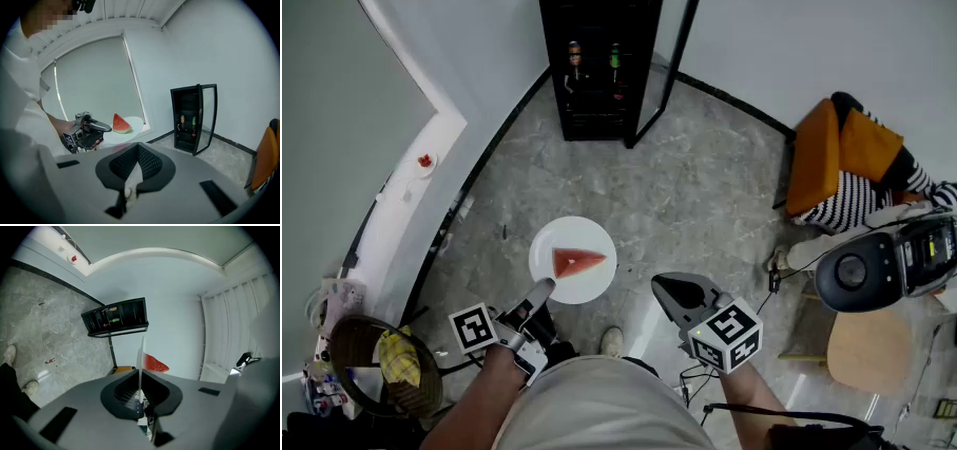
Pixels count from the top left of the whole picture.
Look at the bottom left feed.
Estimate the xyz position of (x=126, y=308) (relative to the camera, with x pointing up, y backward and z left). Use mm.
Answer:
(503, -1070, 230)

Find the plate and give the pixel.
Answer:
[141, 356]

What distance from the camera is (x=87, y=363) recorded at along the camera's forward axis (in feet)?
3.04

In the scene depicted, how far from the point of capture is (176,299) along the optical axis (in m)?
1.44

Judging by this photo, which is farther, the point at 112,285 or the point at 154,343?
the point at 154,343

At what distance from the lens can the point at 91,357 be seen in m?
1.04

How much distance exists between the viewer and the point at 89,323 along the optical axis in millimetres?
1003

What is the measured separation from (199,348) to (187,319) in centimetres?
92.4

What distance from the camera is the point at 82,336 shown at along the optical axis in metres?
0.91

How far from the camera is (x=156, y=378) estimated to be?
7.3 cm

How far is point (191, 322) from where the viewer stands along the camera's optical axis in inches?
57.36

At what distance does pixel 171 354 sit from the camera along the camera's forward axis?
159.3 centimetres

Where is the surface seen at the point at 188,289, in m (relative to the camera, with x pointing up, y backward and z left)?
(1.076, -1.058, -1.060)

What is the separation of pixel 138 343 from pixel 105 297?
1.31m

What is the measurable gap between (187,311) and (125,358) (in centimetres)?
207.1

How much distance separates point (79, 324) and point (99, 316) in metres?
0.38

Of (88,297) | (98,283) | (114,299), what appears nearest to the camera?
(98,283)

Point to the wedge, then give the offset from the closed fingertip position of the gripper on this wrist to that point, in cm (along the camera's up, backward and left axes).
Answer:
(154, 363), offset (-0.4, -2.9, -2.4)

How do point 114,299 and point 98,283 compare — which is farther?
point 114,299
